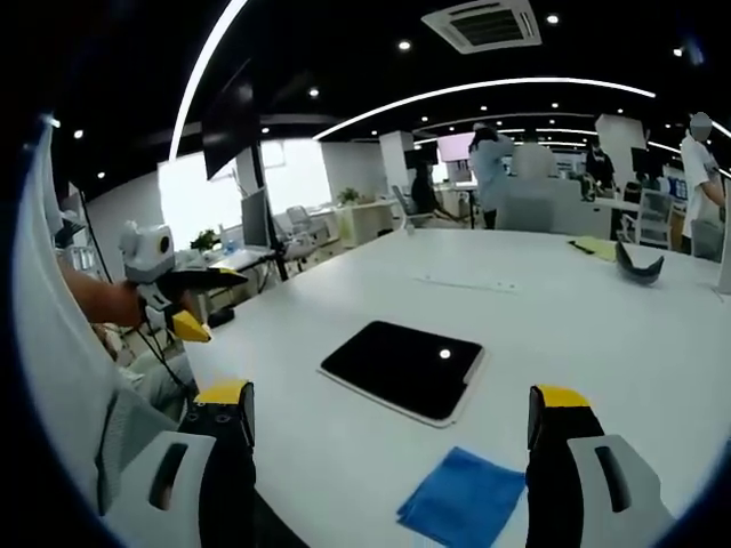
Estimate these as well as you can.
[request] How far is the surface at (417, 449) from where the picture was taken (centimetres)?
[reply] ~21.7 cm.
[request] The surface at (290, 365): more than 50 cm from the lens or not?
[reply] No.
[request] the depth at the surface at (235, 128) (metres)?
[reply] ~0.660 m.
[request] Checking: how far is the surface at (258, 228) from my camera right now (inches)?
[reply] ~34.5 in.
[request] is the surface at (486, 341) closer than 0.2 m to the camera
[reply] No.
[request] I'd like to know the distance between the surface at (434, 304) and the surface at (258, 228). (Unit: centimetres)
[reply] ~75.2 cm.
